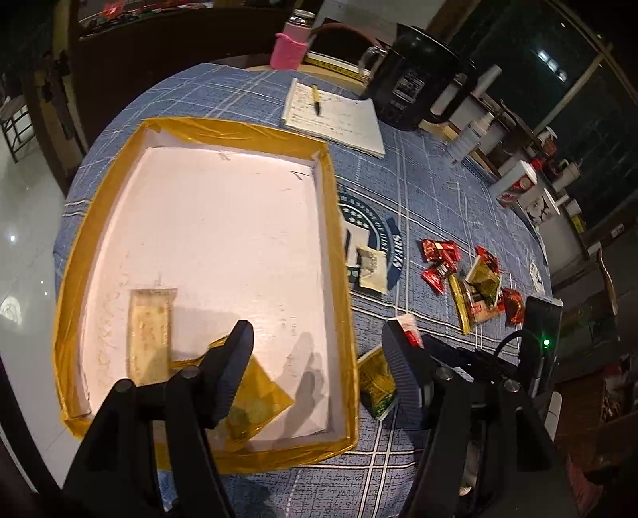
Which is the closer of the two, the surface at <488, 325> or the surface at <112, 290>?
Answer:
The surface at <112, 290>.
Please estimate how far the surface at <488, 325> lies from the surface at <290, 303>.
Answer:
30.9 centimetres.
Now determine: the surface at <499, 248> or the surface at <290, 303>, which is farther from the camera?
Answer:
The surface at <499, 248>.
